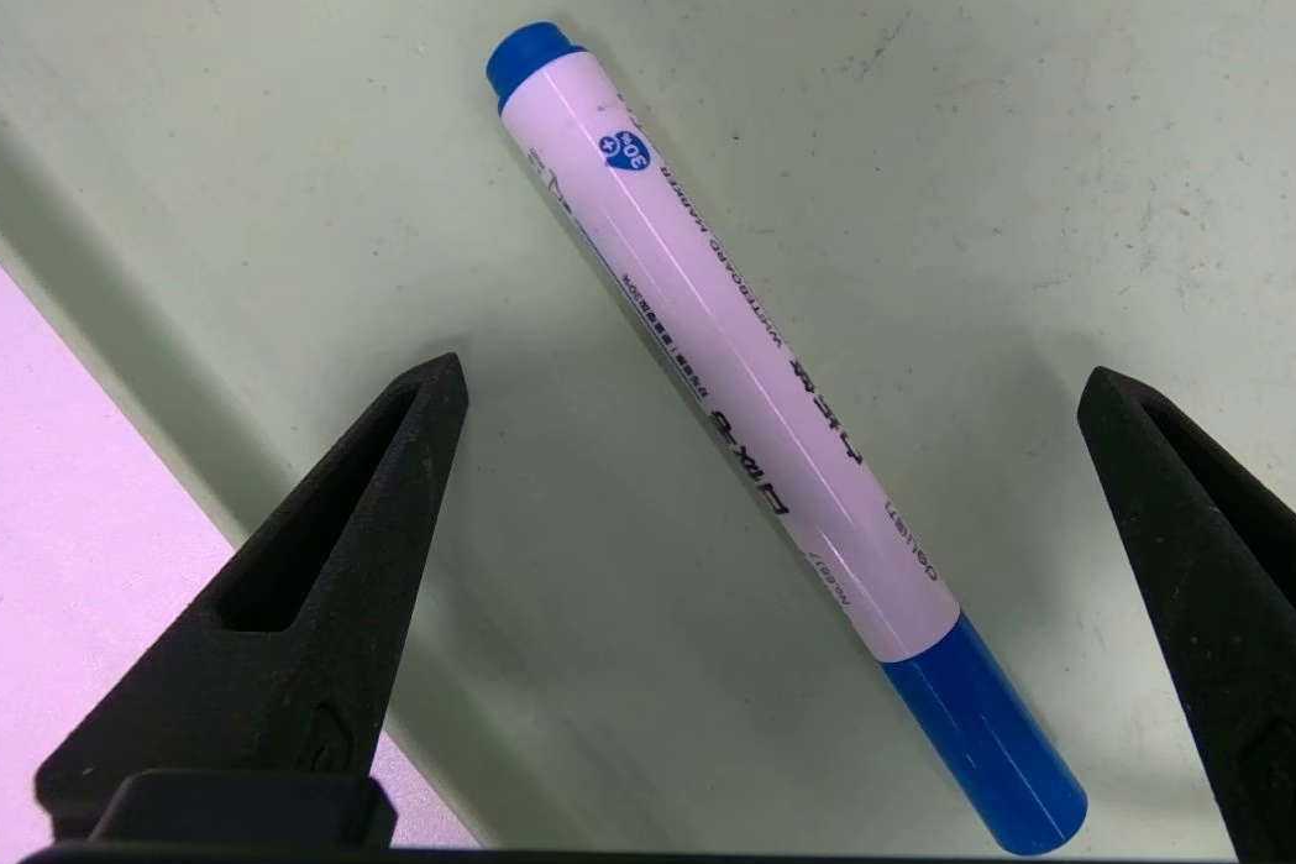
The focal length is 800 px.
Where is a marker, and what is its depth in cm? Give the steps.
Pixel: (720, 351)
Opposite edges: (742, 469), (831, 410)
Size in the image = √((831 - 742)² + (469 - 410)²) = 107 px
True size ≈ 1.6 cm
Distance from the camera = focal length × true size / size in the image = 800 × 1.6 / 107 = 12.0 cm
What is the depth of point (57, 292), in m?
0.12
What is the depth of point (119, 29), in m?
0.12
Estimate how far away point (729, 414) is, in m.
0.12
